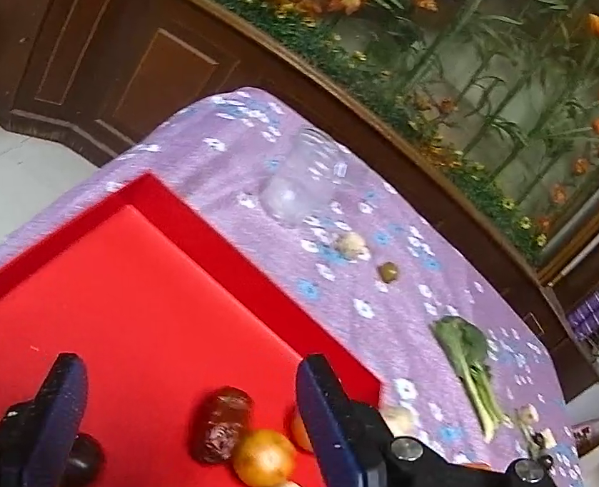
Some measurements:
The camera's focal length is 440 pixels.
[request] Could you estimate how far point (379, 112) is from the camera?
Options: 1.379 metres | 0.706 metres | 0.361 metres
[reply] 1.379 metres
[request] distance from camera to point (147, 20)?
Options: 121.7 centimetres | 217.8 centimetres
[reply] 121.7 centimetres
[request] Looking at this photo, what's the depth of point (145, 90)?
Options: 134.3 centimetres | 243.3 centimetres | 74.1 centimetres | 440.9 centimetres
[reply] 134.3 centimetres
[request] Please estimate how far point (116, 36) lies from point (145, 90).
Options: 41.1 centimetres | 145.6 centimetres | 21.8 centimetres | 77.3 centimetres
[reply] 21.8 centimetres
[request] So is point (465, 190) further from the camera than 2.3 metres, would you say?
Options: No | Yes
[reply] No
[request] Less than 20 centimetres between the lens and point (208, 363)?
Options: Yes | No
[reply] No
